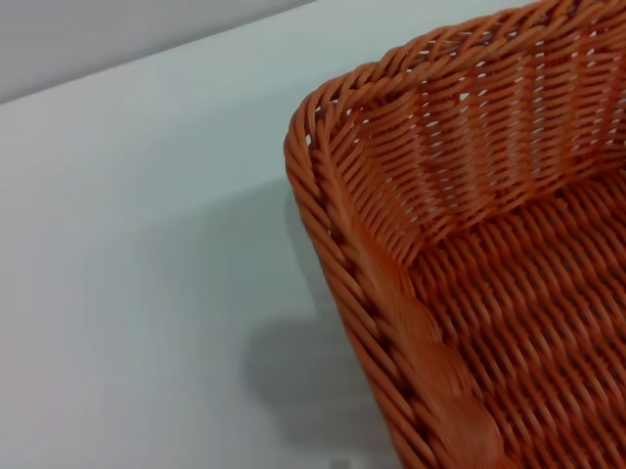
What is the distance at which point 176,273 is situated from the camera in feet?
1.010

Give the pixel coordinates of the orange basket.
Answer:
[460, 254]

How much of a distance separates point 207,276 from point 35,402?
10.0 cm

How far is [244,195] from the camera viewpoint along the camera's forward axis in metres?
0.328

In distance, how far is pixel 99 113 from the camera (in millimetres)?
367

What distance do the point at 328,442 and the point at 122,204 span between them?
16.9 cm

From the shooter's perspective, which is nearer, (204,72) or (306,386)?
(306,386)

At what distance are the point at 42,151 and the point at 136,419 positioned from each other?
0.174 m

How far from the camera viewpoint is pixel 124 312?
0.301 meters

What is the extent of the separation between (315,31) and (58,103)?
168 mm

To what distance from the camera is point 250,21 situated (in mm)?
396

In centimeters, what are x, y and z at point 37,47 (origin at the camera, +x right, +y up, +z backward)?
(-15.6, 11.1, -35.1)

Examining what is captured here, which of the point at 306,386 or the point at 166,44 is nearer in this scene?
the point at 306,386

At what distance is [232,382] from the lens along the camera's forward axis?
283 millimetres

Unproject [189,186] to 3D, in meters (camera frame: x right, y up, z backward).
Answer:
(-0.066, 0.029, -0.334)

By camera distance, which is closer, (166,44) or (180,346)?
(180,346)

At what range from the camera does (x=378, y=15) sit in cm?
39.0

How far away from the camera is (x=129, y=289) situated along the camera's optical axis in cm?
30.6
